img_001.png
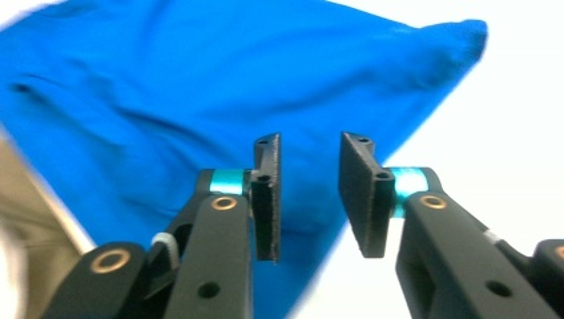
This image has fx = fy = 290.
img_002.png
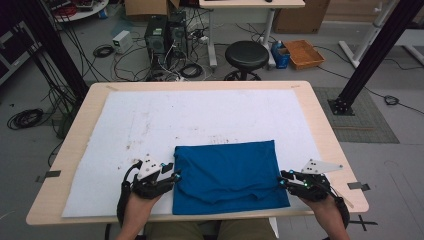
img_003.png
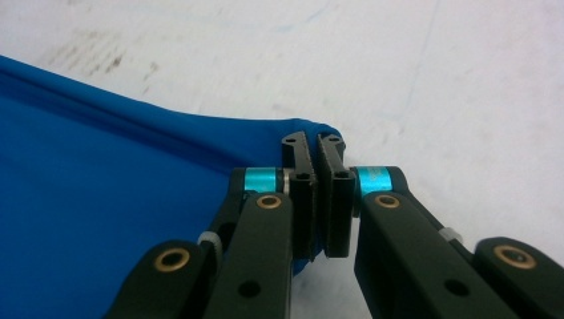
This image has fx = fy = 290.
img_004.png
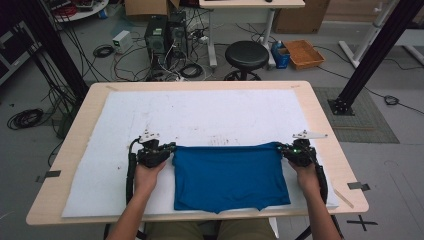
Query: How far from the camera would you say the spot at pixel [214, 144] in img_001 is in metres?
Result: 0.173 m
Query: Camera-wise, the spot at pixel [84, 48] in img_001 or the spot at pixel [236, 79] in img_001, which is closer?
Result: the spot at pixel [236, 79] in img_001
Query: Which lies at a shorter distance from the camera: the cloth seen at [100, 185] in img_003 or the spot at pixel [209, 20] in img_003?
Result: the cloth seen at [100, 185] in img_003
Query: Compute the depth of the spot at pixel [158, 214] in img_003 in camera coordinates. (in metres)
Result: 0.119 m
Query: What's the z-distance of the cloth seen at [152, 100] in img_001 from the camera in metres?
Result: 0.195 m
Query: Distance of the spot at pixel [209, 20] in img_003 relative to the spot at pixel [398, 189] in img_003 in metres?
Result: 0.193 m
